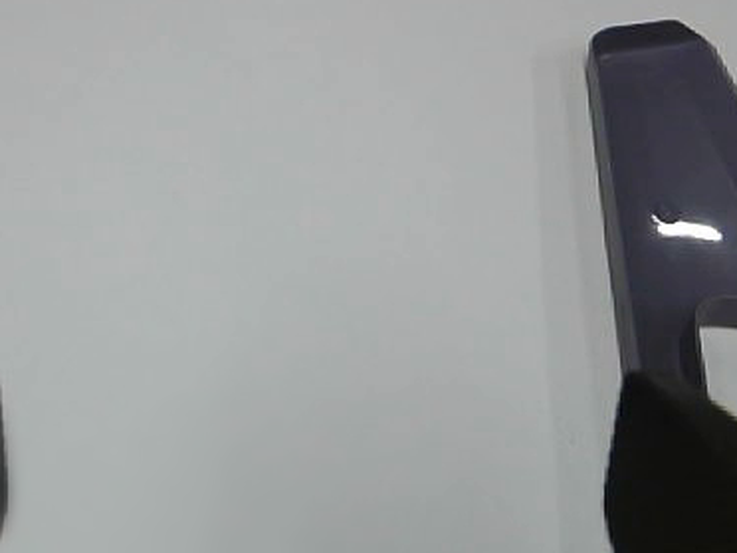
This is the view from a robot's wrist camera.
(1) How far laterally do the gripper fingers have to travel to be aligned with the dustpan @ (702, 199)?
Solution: right by 0.187 m
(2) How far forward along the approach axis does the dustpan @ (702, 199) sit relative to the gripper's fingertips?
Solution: 0.322 m
